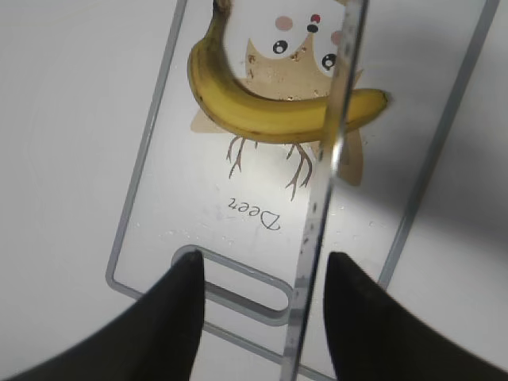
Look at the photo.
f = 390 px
- fingertips to the blade, forward component along the approach axis only in millimeters? Tell me briefly.
- Estimated 152mm.
- Approach-axis distance from fingertips to the banana, please. Use millimeters. Tell me briefly.
- 172mm.
- The blade — how much sideways and how much up or down to line up in millimeters? Answer in a sentence.
- Go 24mm to the right and 191mm down.
- Q: in the end effector's frame, how should the end effector translate to align with the banana in millimeters? Answer in a sentence.
- Slide 3mm to the left and 16mm up.
